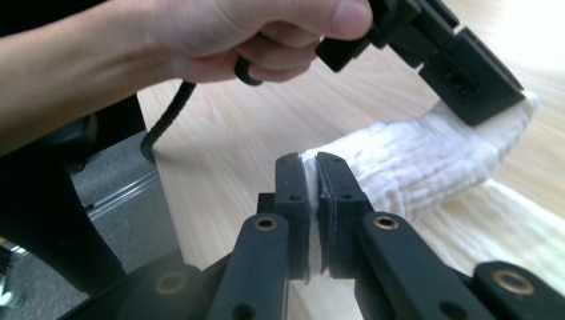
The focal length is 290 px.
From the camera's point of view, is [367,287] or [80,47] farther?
[80,47]

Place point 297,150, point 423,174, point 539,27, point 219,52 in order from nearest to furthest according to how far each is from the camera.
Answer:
1. point 423,174
2. point 219,52
3. point 297,150
4. point 539,27

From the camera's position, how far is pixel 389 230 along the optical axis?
0.067 metres

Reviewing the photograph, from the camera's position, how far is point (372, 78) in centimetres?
29.8

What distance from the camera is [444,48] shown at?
0.423 feet

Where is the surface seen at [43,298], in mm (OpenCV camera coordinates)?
(-866, 502, 1045)

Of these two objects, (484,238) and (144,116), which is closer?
(484,238)

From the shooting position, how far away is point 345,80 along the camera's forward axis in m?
0.306

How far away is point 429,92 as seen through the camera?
0.262 m

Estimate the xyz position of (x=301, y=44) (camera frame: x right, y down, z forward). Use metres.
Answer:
(0.011, -0.063, 0.158)

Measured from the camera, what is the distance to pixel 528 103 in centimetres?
13.1

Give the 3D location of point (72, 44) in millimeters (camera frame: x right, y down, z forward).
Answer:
(-124, -68, 170)

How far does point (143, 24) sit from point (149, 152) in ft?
0.588

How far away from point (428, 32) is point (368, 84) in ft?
0.559

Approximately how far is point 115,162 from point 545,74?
66.86 inches

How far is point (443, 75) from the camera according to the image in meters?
0.136

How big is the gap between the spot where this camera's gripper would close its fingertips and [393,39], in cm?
7.1

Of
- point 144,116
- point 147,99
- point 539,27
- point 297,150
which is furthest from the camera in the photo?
point 147,99

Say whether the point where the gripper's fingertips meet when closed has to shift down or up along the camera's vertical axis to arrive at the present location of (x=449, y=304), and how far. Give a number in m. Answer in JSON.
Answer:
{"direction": "down", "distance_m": 0.017}

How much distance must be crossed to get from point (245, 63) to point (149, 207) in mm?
1209

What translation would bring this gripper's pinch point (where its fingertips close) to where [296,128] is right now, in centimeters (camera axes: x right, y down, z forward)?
(0.5, -3.6, 16.1)

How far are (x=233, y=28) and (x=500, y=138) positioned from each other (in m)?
0.138

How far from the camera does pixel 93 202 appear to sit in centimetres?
134.7

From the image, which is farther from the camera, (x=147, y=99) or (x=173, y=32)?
(x=147, y=99)

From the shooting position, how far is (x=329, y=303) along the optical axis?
0.162 meters

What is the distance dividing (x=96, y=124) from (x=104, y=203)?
1.207 meters

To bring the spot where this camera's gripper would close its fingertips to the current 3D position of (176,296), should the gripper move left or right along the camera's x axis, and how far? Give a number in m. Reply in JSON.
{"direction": "left", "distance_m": 0.028}
